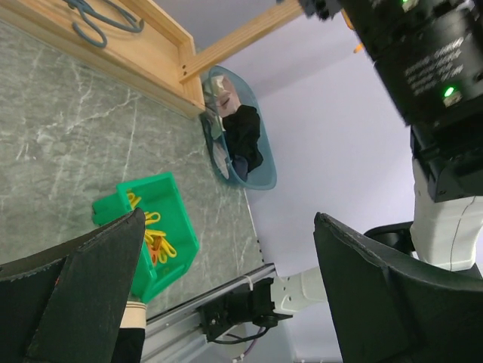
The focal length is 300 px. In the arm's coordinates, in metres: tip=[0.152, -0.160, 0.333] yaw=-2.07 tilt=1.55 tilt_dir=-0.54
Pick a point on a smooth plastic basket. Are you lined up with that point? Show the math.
Smooth plastic basket: at (158, 192)
Where the gripper would land, going straight down: left of the picture
Gap right in the picture ≈ 0.177 m
Gap up in the picture ≈ 0.216 m
Picture right, in the arm's axes = (cos(yaw), sin(yaw)) = (cos(-2.07), sin(-2.07)) = (-0.479, -0.878)
Picture up, in the arm's axes = (-sin(yaw), cos(yaw)) = (0.878, -0.479)
Move = gap right * picture right + gap up * picture up = 0.177 * (-0.479, -0.878) + 0.216 * (0.878, -0.479) = (0.105, -0.259) m
New position = tip + move = (0.152, -0.160) + (0.105, -0.259) = (0.257, -0.419) m
Length of the move = sqrt(0.105^2 + (-0.259)^2) = 0.279 m
Lined up (within 0.02 m)? 0.279 >= 0.02, so no
